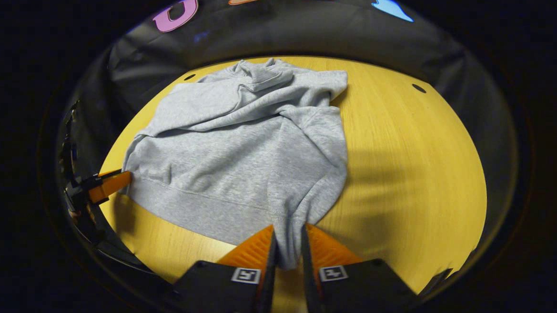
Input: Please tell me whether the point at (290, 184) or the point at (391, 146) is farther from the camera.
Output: The point at (391, 146), by depth.
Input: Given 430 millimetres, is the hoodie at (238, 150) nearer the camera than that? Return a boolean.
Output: True
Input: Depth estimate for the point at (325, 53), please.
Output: Looks like 424 millimetres.
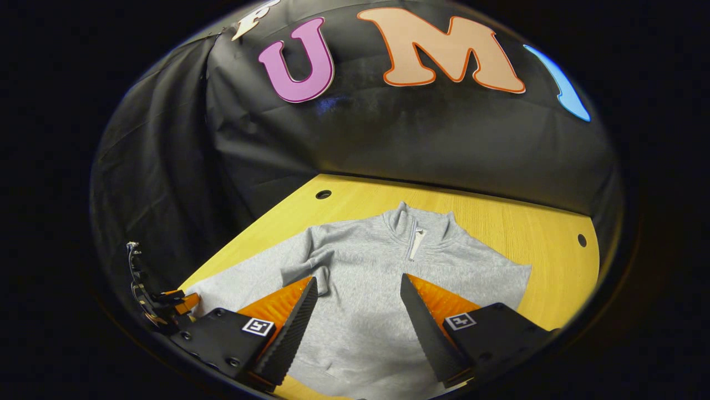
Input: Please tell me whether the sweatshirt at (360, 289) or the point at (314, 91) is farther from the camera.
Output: The point at (314, 91), by depth.
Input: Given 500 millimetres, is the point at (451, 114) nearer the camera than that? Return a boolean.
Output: True
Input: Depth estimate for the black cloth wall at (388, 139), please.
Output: Looks like 455 millimetres.
